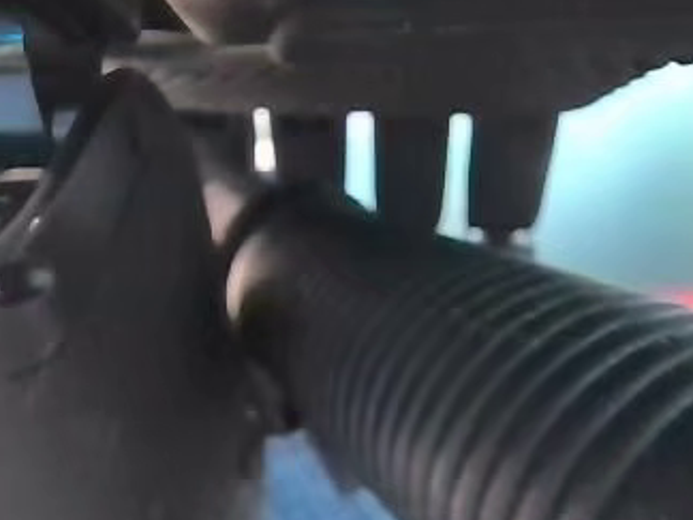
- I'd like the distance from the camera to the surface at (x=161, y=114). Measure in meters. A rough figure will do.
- About 0.07 meters.
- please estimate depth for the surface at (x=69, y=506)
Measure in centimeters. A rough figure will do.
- About 6 centimeters.
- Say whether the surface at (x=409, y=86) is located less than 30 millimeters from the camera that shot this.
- No.
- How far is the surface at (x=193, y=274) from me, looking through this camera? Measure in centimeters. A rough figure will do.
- About 7 centimeters.
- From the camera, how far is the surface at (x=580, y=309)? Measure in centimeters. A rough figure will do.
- About 6 centimeters.
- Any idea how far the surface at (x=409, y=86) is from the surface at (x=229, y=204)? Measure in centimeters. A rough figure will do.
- About 4 centimeters.
